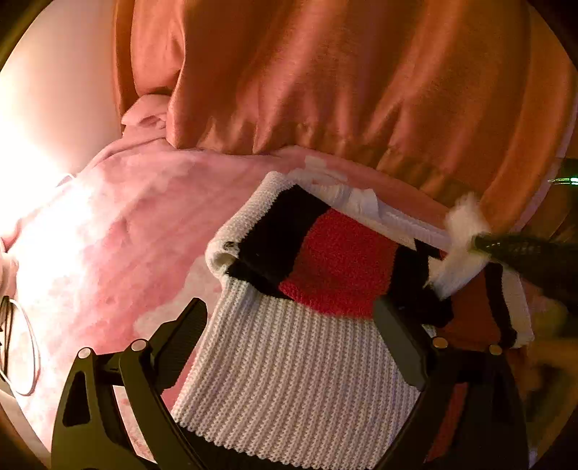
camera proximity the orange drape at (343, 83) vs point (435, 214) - The orange drape at (343, 83).
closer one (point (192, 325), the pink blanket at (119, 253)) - Point (192, 325).
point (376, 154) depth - 358 mm.
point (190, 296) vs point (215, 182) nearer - Point (190, 296).
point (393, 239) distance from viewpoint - 269 mm.
